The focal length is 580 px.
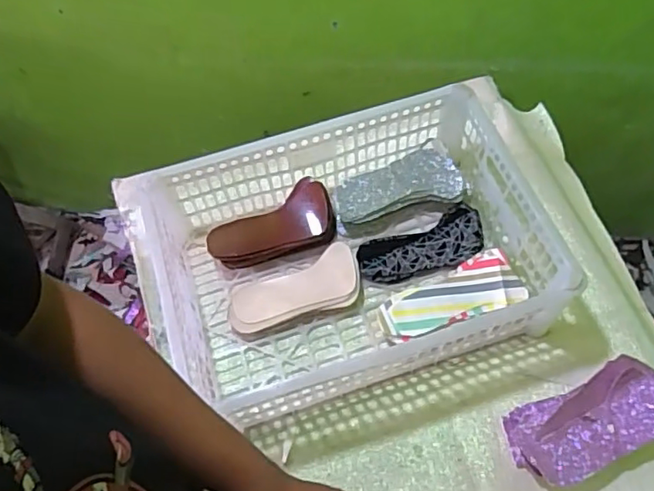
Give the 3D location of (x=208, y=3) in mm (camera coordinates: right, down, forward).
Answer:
(-221, -450, 1077)

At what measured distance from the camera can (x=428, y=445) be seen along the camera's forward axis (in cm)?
67.3

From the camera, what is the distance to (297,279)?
2.423 ft

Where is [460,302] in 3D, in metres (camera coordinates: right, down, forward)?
(0.165, 0.070, 0.717)

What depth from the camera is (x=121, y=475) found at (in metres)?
0.36

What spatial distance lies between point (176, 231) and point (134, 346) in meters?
0.33

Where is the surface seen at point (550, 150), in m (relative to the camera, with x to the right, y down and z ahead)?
(0.338, -0.144, 0.876)

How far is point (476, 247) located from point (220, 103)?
72.9 cm

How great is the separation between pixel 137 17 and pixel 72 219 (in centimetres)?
73.0

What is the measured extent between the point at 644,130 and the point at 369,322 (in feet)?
2.63

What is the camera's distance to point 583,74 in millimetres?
1068

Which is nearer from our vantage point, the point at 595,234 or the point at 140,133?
the point at 595,234

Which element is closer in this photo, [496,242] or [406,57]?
[496,242]

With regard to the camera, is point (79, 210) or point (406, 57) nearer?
point (406, 57)

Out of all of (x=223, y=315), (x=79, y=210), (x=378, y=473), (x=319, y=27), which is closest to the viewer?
(x=378, y=473)

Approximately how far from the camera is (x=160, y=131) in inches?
53.07

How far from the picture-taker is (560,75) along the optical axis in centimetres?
107.4

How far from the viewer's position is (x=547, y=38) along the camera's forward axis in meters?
1.00

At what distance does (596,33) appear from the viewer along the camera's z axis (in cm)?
97.9

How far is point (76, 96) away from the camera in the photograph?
127.0cm

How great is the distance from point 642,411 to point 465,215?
0.31 m

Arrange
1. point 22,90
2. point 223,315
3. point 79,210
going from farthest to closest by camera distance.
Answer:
point 79,210 > point 22,90 > point 223,315

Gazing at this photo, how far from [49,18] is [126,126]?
302 millimetres
